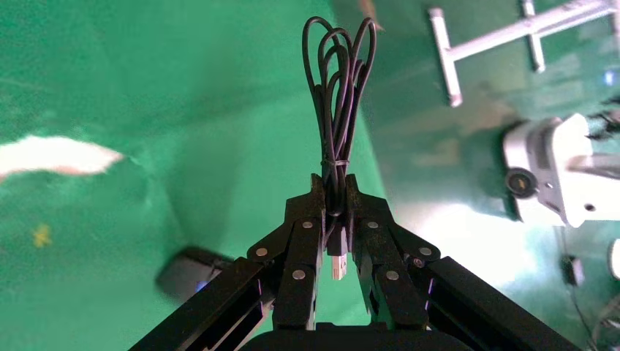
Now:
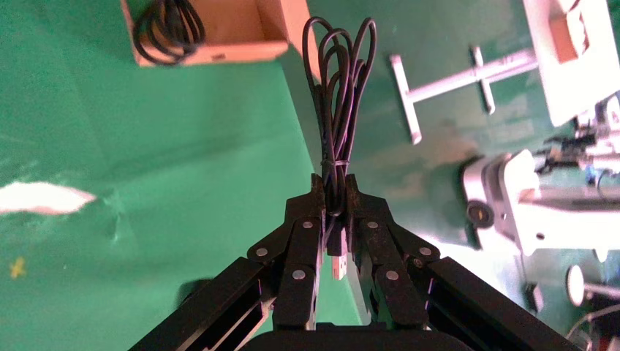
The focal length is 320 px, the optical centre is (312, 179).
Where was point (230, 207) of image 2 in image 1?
[272, 169]
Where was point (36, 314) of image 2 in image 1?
[66, 288]
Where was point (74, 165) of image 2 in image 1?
[96, 118]
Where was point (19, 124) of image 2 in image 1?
[29, 67]
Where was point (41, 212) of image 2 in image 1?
[62, 172]
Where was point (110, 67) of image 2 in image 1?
out of view
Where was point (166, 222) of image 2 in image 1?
[202, 186]
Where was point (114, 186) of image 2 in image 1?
[142, 143]
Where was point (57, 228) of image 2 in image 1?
[82, 191]
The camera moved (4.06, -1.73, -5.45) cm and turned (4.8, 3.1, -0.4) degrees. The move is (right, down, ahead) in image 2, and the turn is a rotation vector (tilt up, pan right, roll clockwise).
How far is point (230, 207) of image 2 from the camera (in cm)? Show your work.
Same point in image 1: (272, 169)
Lens distortion: small
With the camera's turn undone = (272, 169) rotated by (-4.8, -3.1, 0.4) degrees = (254, 196)
Shift in x = 254 - 230 = 24 px
Pixels from centre = 254 - 312 = -58 px
Depth = (focal length * move right - pixels from centre * move ahead) / shift = (320 * 4.06 - (-58) * (-5.45)) / 24 = (1299.2 - 316.1) / 24 = 983.1 / 24 = 41.0 cm
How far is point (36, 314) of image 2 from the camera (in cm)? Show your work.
Same point in image 1: (66, 288)
Lens distortion: small
With the camera's turn undone = (66, 288) rotated by (-4.8, -3.1, 0.4) degrees = (27, 323)
Shift in x = 27 - 36 = -9 px, too small to triangulate
Depth ~ 29.2 cm
